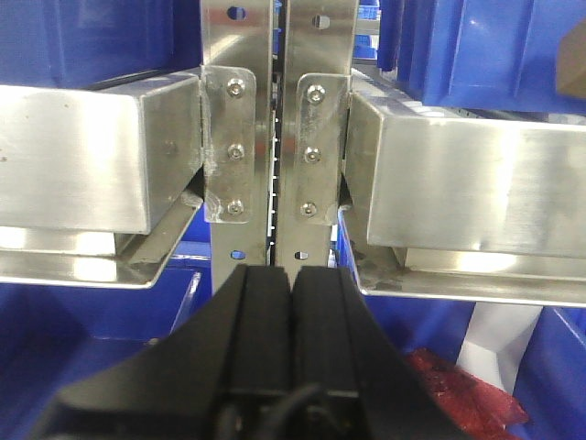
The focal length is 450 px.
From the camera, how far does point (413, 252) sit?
219 mm

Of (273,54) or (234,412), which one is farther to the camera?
(273,54)

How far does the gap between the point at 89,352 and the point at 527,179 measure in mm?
853

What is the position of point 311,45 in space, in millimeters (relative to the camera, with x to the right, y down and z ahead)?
(21, -111, 327)

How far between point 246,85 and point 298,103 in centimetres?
4.0

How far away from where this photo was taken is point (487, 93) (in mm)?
464

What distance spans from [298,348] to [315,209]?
0.301 metres

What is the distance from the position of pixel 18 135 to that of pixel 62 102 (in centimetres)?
2.8

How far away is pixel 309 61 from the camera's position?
33.0 cm

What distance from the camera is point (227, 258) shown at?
410mm

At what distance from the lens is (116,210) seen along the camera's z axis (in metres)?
0.224

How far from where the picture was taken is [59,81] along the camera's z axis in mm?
376

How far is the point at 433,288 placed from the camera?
0.719 feet

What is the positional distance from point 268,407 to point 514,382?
3.129 ft

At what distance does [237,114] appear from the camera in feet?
1.114

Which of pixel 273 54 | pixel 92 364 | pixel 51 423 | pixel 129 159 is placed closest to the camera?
pixel 51 423

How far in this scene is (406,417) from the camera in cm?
6.4

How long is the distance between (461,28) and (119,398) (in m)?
0.478

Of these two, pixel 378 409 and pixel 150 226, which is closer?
pixel 378 409

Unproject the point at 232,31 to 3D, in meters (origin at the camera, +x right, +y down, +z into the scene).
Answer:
(-0.035, -0.119, 0.321)

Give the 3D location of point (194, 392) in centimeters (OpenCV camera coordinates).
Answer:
(-1.2, 2.8, 6.4)

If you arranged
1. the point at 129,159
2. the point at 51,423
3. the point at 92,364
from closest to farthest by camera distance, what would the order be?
1. the point at 51,423
2. the point at 129,159
3. the point at 92,364

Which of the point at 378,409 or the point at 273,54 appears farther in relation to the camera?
the point at 273,54
